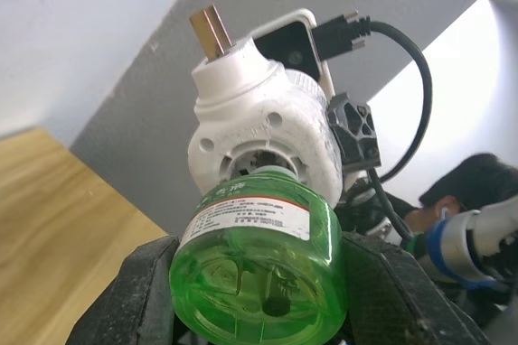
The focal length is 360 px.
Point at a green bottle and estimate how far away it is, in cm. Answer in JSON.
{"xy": [258, 280], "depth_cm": 8.9}
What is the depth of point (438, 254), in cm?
29.0
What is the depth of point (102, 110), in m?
0.726
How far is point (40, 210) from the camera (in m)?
0.425
